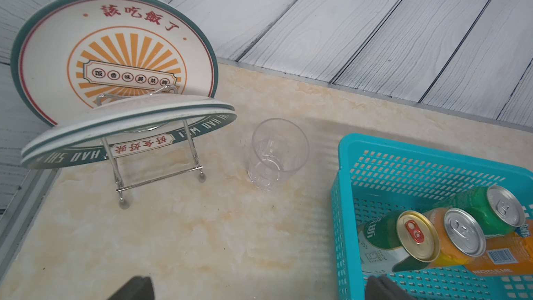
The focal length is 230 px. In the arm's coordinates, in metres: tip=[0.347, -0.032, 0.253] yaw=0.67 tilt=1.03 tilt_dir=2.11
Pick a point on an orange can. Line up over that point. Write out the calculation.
Orange can: pixel (514, 251)
Where the gripper would land: (213, 295)
Offset right in the image ≈ 0.388 m
Offset up in the image ≈ 0.045 m
Image right, in the arm's axes = (cos(yaw), sin(yaw)) = (cos(0.67), sin(0.67)) = (0.784, 0.621)
Image up, in the arm's axes = (-sin(yaw), cos(yaw)) = (-0.621, 0.784)
Move = offset right × image right + offset up × image up = 0.388 × (0.784, 0.621) + 0.045 × (-0.621, 0.784) = (0.276, 0.276) m
New position = tip + move = (0.347, -0.032) + (0.276, 0.276) = (0.623, 0.244) m
Length of the move = √(0.276² + 0.276²) = 0.390 m
Lined up before moving (within 0.02 m)? 0.390 ≥ 0.02, so no
